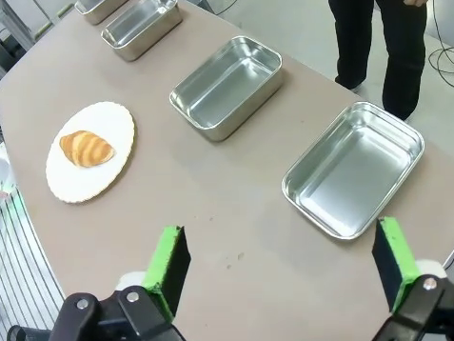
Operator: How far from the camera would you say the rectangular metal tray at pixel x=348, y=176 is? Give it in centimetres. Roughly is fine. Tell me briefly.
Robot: About 49 cm from the camera.
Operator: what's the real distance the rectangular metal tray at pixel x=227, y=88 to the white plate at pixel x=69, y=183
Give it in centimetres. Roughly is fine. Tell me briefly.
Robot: That's roughly 36 cm.
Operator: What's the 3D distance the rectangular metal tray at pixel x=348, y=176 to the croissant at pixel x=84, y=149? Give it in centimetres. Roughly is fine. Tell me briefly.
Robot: I'd say 47 cm.
